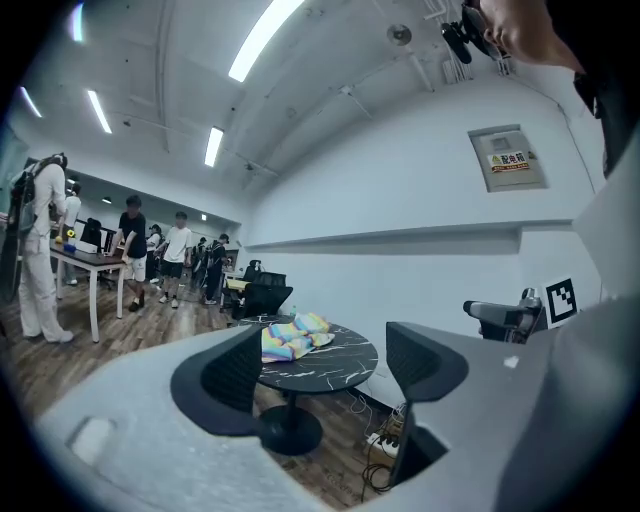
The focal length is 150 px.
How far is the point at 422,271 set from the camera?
97.9 centimetres

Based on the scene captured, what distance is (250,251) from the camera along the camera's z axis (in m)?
3.775

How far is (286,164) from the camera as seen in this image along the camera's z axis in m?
2.818

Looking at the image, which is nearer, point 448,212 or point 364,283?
point 448,212

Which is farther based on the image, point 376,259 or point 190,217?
point 190,217

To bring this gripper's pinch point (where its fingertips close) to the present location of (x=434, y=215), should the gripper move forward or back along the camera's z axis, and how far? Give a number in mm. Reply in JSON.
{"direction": "forward", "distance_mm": 767}

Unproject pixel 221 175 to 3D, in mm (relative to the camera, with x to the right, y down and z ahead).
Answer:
(-2777, -2084, 3428)

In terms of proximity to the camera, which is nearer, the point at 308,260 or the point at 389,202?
the point at 389,202

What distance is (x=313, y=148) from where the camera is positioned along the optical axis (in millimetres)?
2333

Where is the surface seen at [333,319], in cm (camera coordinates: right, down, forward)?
(10.6, 69.2, 145.5)

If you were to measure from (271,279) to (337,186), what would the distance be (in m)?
1.256

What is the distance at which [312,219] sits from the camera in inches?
72.79

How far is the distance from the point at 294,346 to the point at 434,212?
115.1cm

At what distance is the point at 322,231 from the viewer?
5.438 ft

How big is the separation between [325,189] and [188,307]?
316.6 cm

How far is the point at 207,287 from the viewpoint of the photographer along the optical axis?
279.5 cm

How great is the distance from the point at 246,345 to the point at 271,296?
62.72 inches

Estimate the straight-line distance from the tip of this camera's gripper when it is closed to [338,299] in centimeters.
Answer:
143.8

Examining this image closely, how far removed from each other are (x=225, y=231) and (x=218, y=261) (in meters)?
2.184

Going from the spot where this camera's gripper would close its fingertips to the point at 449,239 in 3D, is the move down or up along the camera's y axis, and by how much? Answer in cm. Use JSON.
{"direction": "up", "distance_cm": 13.8}

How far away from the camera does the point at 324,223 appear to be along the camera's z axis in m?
1.667

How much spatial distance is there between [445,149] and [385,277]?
1149mm

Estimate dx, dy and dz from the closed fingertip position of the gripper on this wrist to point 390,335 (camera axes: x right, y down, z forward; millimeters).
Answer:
(34, -1, -28)

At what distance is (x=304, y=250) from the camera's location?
81.70 inches

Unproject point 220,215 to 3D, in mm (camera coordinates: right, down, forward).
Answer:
(-2794, -983, 3609)

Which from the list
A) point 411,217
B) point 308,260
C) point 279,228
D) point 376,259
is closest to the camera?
point 411,217

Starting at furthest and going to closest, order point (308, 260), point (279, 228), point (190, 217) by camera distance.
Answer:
point (190, 217) > point (279, 228) > point (308, 260)
